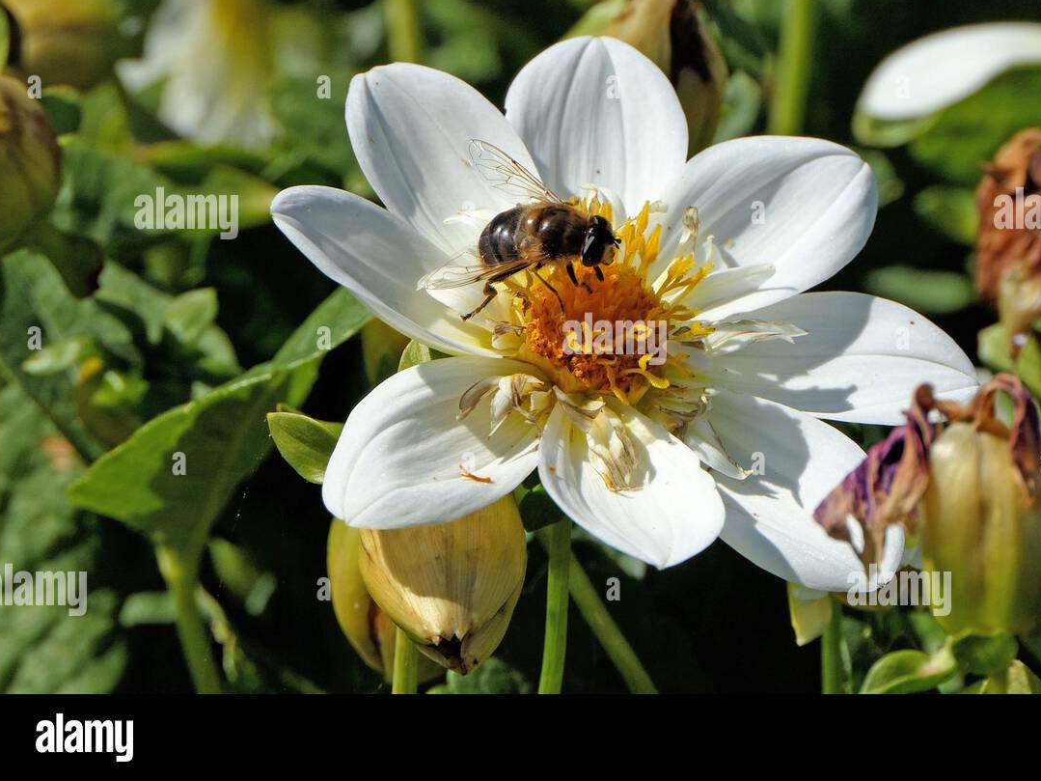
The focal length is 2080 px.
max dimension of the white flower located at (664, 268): 7 cm.
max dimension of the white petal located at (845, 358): 3 cm.
